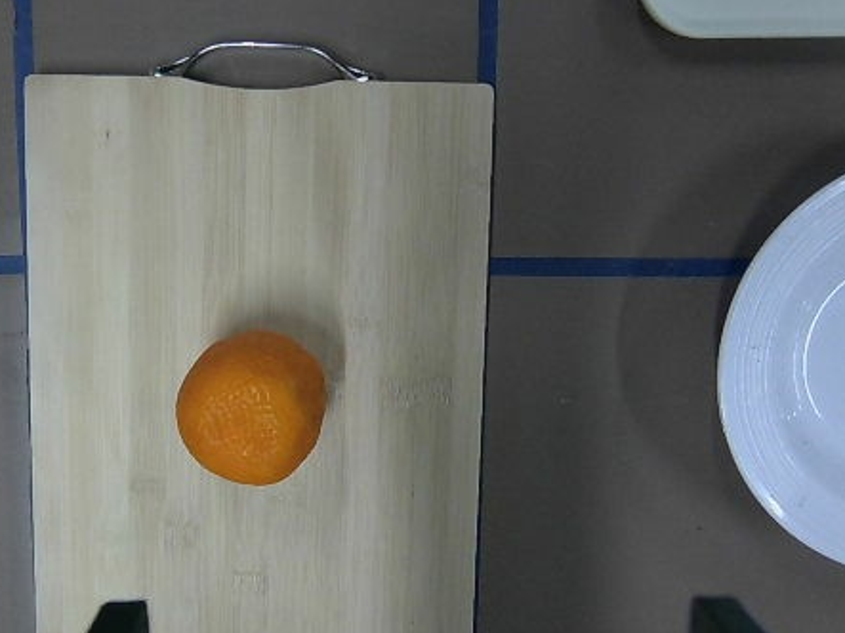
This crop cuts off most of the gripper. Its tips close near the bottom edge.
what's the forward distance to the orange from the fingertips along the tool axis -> 24.5 centimeters.
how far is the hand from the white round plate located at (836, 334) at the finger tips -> Estimated at 39.8 centimeters.
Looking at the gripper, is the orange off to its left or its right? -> Left, I think.
